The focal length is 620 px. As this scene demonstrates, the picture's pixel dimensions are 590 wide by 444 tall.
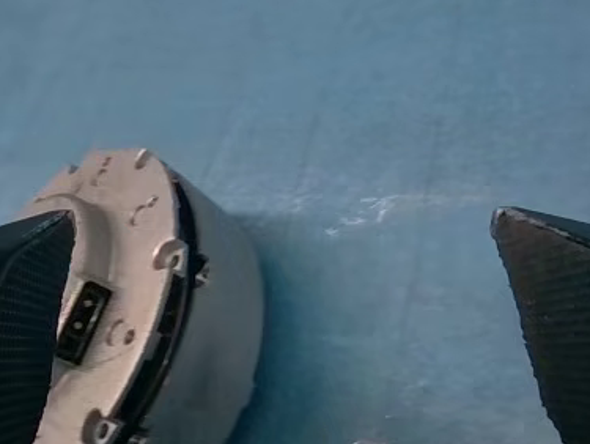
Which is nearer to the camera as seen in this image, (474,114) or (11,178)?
(474,114)

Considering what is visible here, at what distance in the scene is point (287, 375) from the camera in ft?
0.556

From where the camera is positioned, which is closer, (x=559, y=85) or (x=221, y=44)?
(x=559, y=85)

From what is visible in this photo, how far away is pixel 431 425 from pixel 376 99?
0.096 metres

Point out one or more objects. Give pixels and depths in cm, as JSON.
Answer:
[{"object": "housing", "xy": [199, 326], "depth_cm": 14.0}]

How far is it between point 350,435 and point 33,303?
0.098 m

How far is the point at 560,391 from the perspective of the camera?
8.9cm

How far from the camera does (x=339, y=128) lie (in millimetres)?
199

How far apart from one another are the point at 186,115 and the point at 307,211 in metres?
0.076

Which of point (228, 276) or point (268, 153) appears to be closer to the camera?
point (228, 276)

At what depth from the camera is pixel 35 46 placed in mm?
342

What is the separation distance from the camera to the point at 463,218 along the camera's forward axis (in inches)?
6.52

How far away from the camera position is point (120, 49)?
292 millimetres

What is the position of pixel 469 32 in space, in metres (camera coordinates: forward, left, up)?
(0.190, -0.052, 0.057)

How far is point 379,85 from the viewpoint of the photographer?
19.8cm

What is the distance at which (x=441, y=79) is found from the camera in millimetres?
187

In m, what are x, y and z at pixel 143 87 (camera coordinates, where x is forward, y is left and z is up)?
(0.263, 0.065, 0.058)

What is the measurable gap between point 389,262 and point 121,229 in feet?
0.229
